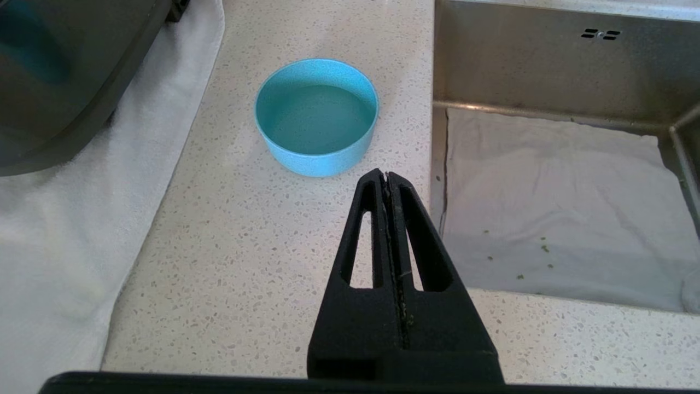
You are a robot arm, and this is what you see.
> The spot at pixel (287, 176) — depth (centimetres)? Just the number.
35.5
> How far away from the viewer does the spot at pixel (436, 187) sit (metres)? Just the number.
0.415
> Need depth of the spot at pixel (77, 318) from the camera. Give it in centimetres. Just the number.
29.4
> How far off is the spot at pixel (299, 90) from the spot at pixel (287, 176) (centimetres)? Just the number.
9.2
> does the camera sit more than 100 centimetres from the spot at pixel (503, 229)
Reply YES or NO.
NO
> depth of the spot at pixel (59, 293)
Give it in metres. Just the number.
0.300
